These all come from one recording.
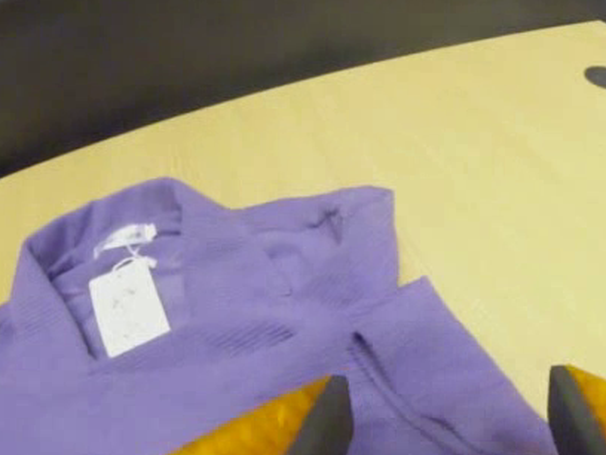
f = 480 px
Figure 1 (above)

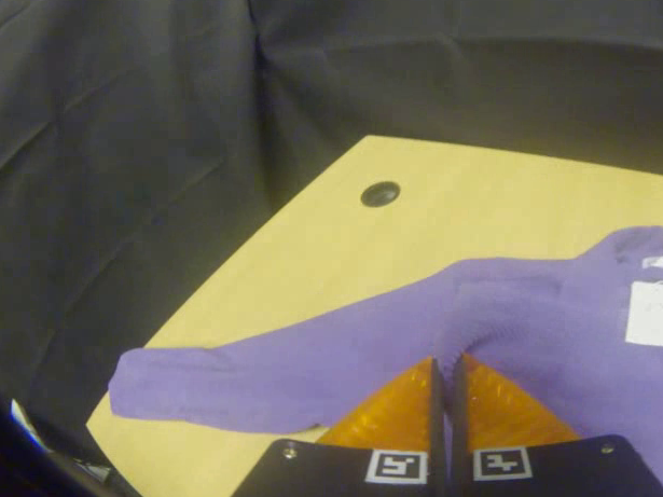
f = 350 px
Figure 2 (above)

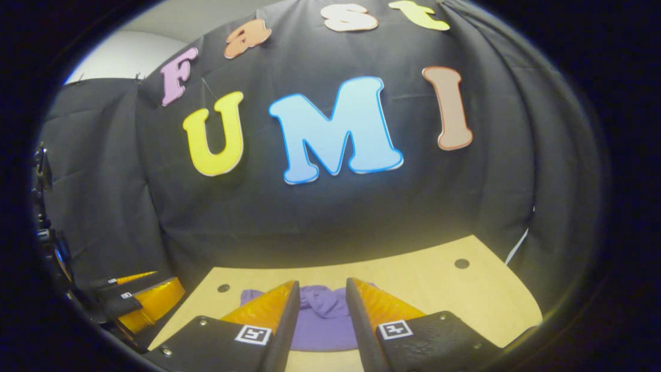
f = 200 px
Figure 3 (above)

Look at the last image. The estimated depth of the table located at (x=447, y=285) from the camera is 0.447 m.
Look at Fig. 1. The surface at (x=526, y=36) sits 0.546 m from the camera.
